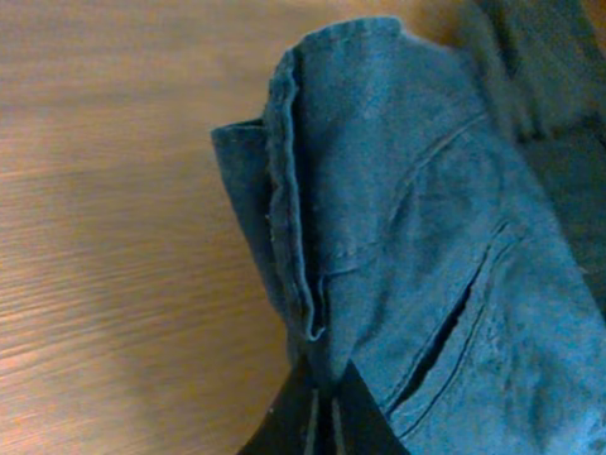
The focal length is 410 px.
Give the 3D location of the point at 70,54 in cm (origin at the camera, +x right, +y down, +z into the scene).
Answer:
(-13.8, -10.2, 24.8)

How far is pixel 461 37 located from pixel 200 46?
209mm

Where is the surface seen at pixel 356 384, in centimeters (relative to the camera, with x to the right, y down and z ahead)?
(1.0, 2.9, 7.5)

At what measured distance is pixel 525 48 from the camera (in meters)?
0.32

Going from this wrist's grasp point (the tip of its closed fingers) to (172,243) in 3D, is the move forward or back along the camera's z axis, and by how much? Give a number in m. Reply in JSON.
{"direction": "forward", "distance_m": 0.154}

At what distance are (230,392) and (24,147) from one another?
0.597ft

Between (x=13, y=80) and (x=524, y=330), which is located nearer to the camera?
(x=13, y=80)

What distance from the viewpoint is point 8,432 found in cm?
21.3

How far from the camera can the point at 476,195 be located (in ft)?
0.97

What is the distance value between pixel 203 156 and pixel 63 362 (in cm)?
14.0

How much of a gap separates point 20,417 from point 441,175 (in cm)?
28.6

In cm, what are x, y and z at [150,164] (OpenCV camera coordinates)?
(-9.2, -3.8, 25.2)

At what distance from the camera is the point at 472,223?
288 mm

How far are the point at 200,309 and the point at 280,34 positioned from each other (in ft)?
0.64

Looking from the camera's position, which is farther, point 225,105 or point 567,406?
point 567,406

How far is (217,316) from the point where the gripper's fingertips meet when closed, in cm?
16.6

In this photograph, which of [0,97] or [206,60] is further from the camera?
[206,60]

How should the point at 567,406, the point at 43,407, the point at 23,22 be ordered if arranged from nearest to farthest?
the point at 43,407 → the point at 23,22 → the point at 567,406

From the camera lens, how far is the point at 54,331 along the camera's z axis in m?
0.23

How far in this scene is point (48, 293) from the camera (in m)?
0.23

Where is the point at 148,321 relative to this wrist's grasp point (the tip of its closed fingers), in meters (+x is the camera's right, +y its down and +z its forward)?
(-0.093, 0.020, 0.144)

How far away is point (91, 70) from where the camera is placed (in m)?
0.25

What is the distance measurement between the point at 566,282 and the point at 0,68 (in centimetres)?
40.8

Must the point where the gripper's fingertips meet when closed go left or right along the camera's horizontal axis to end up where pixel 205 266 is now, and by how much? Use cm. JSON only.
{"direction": "left", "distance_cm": 6.3}

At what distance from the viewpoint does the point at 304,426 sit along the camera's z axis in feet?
0.20

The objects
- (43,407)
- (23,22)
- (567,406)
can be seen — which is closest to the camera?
(43,407)

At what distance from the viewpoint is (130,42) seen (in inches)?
10.20
